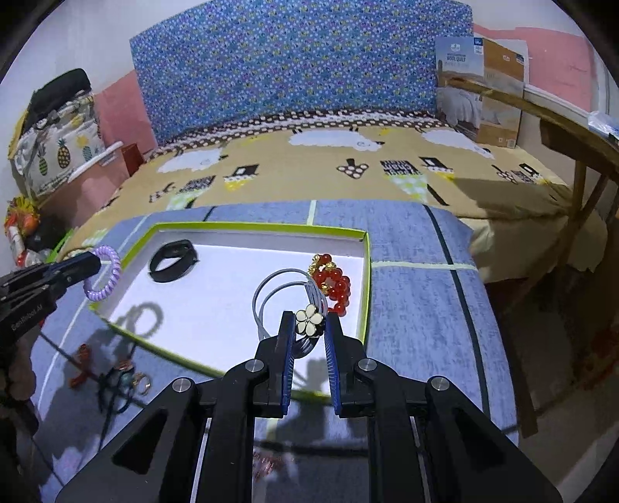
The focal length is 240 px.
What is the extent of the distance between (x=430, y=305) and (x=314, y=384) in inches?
4.65

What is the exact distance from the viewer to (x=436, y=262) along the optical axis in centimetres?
22.0

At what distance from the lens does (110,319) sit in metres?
0.200

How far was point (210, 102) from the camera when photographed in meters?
1.009

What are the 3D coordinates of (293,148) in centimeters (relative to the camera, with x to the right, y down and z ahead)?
(-4.8, -36.2, 71.8)

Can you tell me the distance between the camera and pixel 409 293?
198 mm

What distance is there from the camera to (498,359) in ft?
0.446

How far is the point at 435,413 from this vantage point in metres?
0.049

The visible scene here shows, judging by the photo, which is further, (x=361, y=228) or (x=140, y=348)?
(x=361, y=228)

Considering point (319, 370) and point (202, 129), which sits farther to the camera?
point (202, 129)

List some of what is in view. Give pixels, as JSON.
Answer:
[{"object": "red bead bracelet", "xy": [335, 284]}, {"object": "flower hair tie", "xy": [310, 319]}]

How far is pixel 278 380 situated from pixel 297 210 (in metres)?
0.258

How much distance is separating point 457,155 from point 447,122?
20.01 inches

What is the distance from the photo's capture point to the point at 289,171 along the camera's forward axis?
0.580 m

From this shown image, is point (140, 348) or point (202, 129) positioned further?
point (202, 129)

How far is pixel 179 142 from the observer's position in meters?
1.042

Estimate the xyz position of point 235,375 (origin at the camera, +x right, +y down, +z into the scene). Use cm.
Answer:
(-2.3, 3.7, 6.8)

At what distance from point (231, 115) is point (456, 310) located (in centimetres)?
133.7
